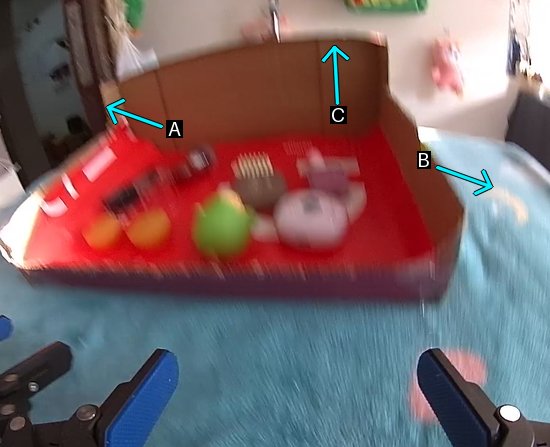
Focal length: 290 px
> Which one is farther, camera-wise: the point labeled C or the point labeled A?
the point labeled A
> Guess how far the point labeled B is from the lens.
about 25.6cm
